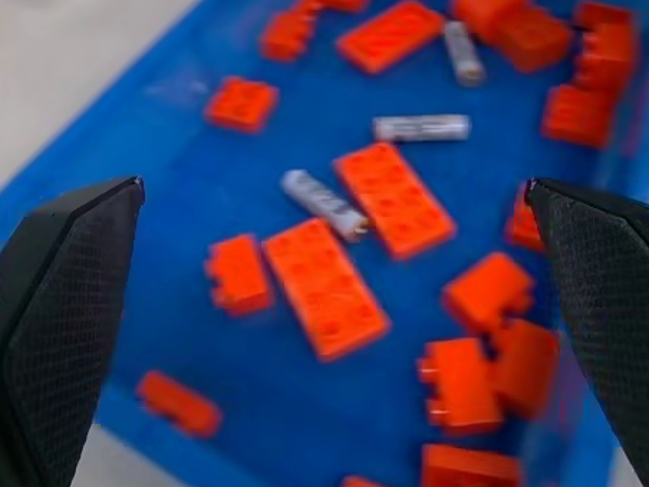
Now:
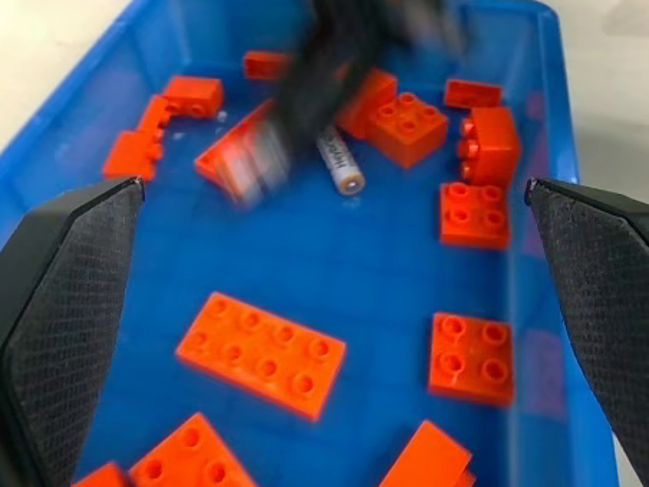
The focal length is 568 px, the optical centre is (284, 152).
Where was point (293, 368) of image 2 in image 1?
[396, 200]
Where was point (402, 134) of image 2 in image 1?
[526, 40]
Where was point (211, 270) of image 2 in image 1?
[341, 126]
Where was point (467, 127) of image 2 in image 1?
[588, 39]
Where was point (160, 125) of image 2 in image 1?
[309, 12]
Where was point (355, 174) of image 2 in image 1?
[478, 68]
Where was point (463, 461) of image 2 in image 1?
[527, 284]
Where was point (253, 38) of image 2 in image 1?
out of view
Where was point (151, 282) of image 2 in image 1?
[291, 127]
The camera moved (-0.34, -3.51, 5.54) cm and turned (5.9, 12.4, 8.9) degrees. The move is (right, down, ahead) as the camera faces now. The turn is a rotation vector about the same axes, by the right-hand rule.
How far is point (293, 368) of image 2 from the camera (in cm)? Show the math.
Match in image 1: (396, 200)
Lens distortion: small
Without the rotation = (396, 200) rotated by (-5.9, -12.4, -8.9) degrees = (283, 250)
Shift in y = 250 - 368 = -118 px
Pixels from centre = 250 - 152 = 98 px
Depth = (focal length · move down - pixels from centre · move ahead) / shift = (568 · (-3.51) - 98 · 5.54) / (-118) = (-1993.68 - 542.92) / (-118) = -2536.6 / (-118) = 21.5 cm
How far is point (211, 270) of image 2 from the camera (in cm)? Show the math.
Match in image 1: (341, 126)
Lens distortion: small
Without the rotation = (341, 126) rotated by (-5.9, -12.4, -8.9) degrees = (218, 186)
Shift in y = 186 - 270 = -84 px
Pixels from centre = 186 - 152 = 34 px
Depth = (focal length · move down - pixels from centre · move ahead) / shift = (568 · (-3.51) - 34 · 5.54) / (-84) = (-1993.68 - 188.36) / (-84) = -2182.04 / (-84) = 26.0 cm
